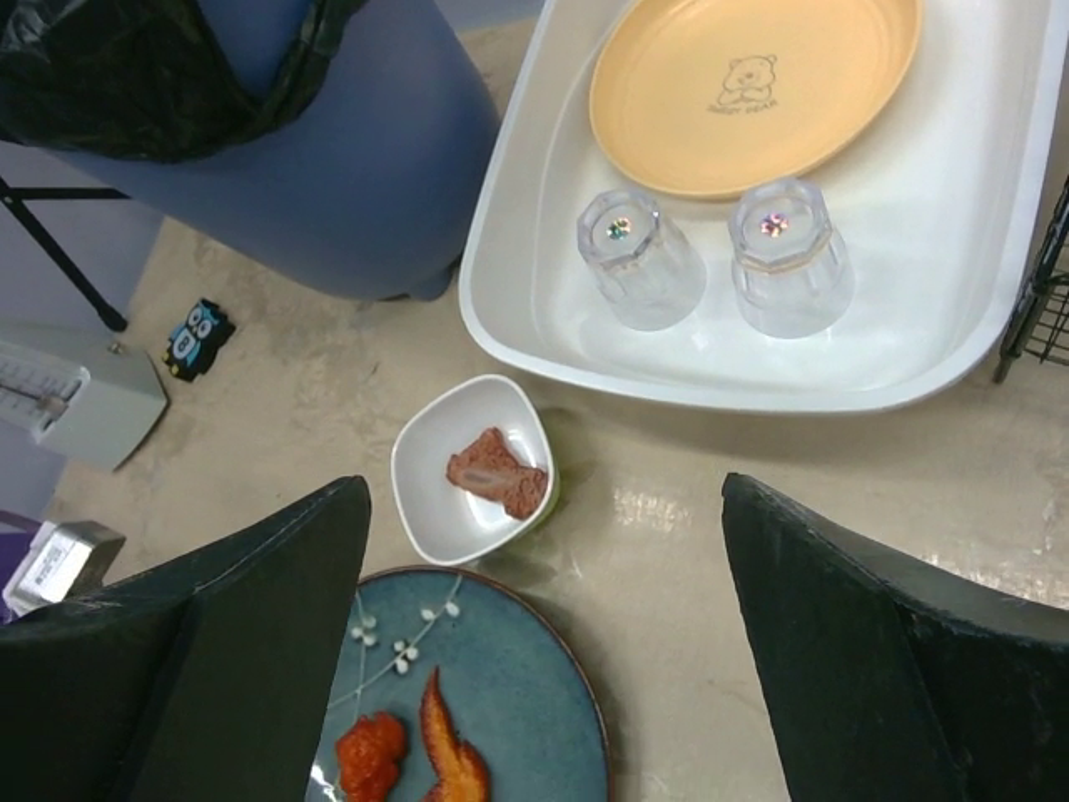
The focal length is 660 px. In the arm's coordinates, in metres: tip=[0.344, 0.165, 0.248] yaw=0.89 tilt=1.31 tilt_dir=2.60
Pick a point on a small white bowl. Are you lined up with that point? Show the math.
Small white bowl: pixel (455, 527)
Going straight down, the gripper lands at: (749, 602)
Error right in the image ≈ -0.168 m
Error up in the image ≈ 0.052 m
Image right, in the arm's axes = (cos(yaw), sin(yaw)) = (cos(0.89), sin(0.89)) = (0.629, 0.777)
Image up, in the arm's axes = (-sin(yaw), cos(yaw)) = (-0.777, 0.629)
Move = error right × image right + error up × image up = -0.168 × (0.629, 0.777) + 0.052 × (-0.777, 0.629) = (-0.146, -0.098) m
Goal = tip + move = (0.344, 0.165) + (-0.146, -0.098) = (0.198, 0.067) m
Length of the move = √((-0.146)² + (-0.098)²) = 0.176 m
Lined up (within 0.02 m)? 0.176 ≥ 0.02, so no
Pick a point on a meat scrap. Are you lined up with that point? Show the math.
Meat scrap: pixel (485, 468)
Going straight down, the gripper lands at: (749, 602)
Error right in the image ≈ -0.147 m
Error up in the image ≈ 0.086 m
Image right, in the arm's axes = (cos(yaw), sin(yaw)) = (cos(0.89), sin(0.89)) = (0.629, 0.777)
Image up, in the arm's axes = (-sin(yaw), cos(yaw)) = (-0.777, 0.629)
Move = error right × image right + error up × image up = -0.147 × (0.629, 0.777) + 0.086 × (-0.777, 0.629) = (-0.159, -0.060) m
Goal = tip + move = (0.344, 0.165) + (-0.159, -0.060) = (0.185, 0.105) m
Length of the move = √((-0.159)² + (-0.060)²) = 0.170 m
Lined up (within 0.02 m)? 0.170 ≥ 0.02, so no
